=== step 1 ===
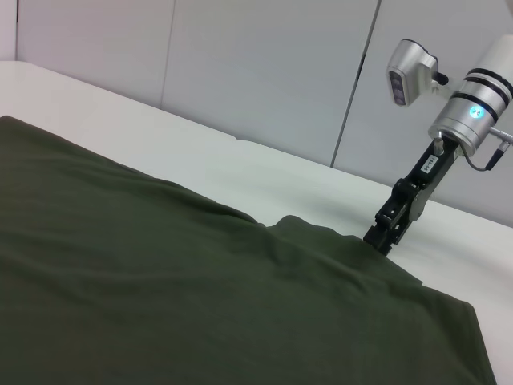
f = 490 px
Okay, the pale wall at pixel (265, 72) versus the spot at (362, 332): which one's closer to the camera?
The spot at (362, 332).
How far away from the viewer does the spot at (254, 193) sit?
70.7 centimeters.
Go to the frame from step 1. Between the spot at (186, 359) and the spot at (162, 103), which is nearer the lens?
The spot at (186, 359).
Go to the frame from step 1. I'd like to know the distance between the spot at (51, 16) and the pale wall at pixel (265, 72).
51.3 centimeters.
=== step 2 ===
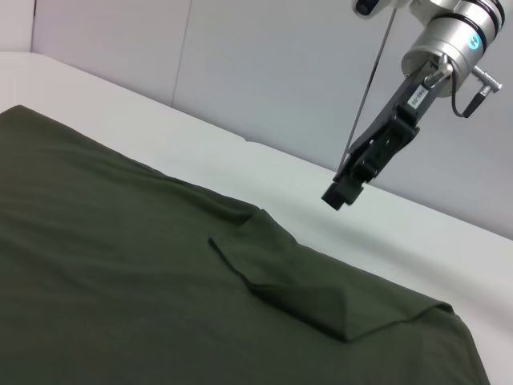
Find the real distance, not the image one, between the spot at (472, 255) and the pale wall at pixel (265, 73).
49.2 centimeters.
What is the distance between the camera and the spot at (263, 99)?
95.3 centimeters.
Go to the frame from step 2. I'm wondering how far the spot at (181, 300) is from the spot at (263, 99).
60.6 centimeters.
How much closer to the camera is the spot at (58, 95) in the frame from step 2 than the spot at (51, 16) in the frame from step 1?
17.6 centimeters.
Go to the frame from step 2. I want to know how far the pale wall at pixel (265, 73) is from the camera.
93.9 centimeters.
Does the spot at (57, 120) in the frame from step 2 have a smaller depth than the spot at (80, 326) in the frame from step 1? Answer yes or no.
No.
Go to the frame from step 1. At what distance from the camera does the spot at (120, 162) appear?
70.2 centimeters.
